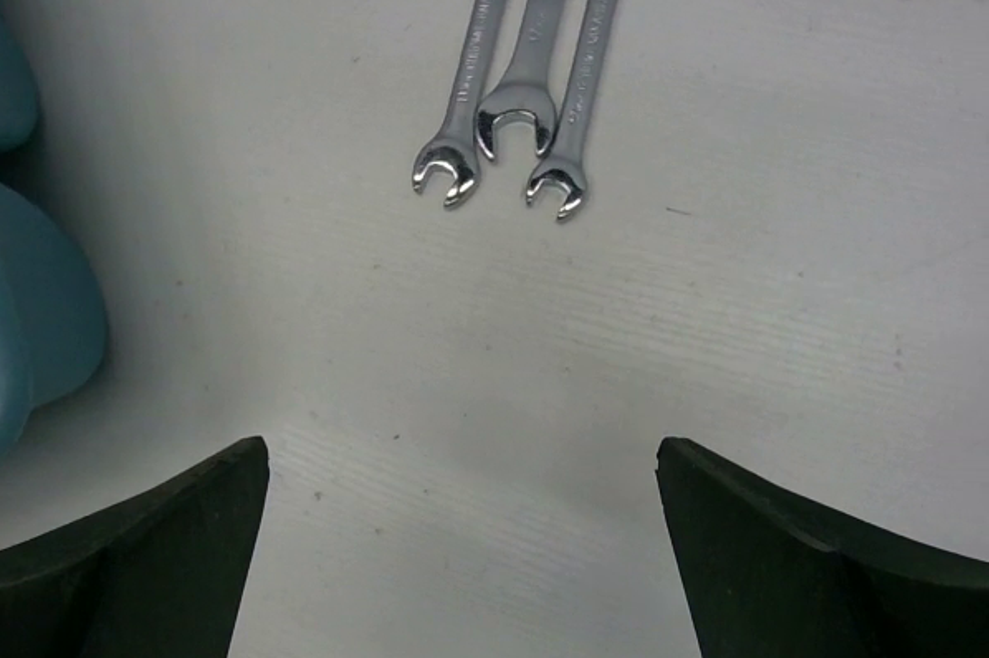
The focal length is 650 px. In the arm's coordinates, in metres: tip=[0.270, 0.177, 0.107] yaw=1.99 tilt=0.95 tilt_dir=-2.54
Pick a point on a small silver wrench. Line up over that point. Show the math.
Small silver wrench: at (520, 98)
Going straight down, the gripper lands at: (535, 436)
Offset right in the picture: about -0.003 m
Offset up in the picture: about 0.141 m
Picture right, in the arm's axes = (cos(yaw), sin(yaw)) = (cos(1.99), sin(1.99)) = (-0.407, 0.913)
Picture up, in the arm's axes = (-sin(yaw), cos(yaw)) = (-0.913, -0.407)
Move = offset right * picture right + offset up * picture up = -0.003 * (-0.407, 0.913) + 0.141 * (-0.913, -0.407) = (-0.128, -0.060) m
Goal = tip + move = (0.270, 0.177) + (-0.128, -0.060) = (0.142, 0.117) m
Distance to move = sqrt((-0.128)^2 + (-0.060)^2) = 0.141 m
Lined up already (within 0.02 m)? 0.141 >= 0.02, so no
